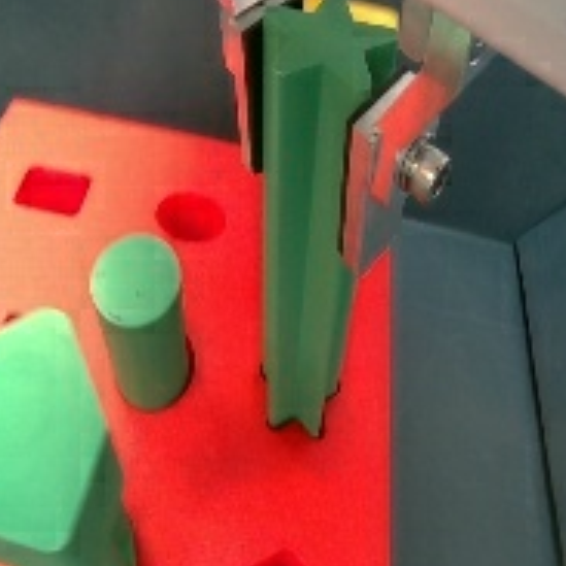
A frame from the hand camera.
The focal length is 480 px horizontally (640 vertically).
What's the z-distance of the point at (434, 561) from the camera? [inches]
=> 9.6 in
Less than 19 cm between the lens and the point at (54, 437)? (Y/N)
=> Y
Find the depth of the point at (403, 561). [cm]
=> 24.2 cm
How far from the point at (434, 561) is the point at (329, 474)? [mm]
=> 82 mm
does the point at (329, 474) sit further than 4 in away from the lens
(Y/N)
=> Y
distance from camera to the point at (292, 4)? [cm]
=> 14.0 cm
